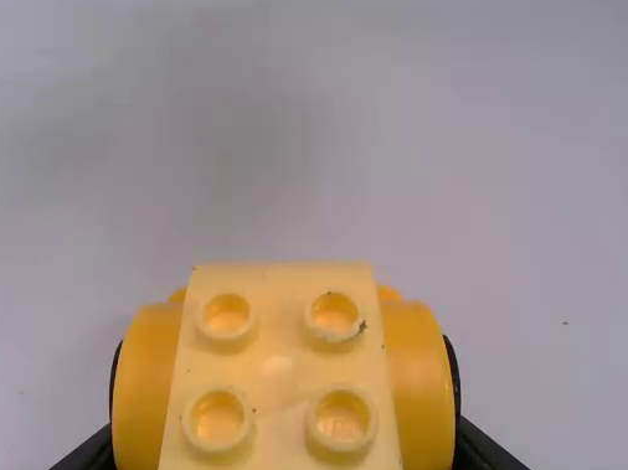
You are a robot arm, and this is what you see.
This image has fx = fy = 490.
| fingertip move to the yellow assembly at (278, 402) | Left: 0 centimeters, up: 3 centimeters, back: 2 centimeters |
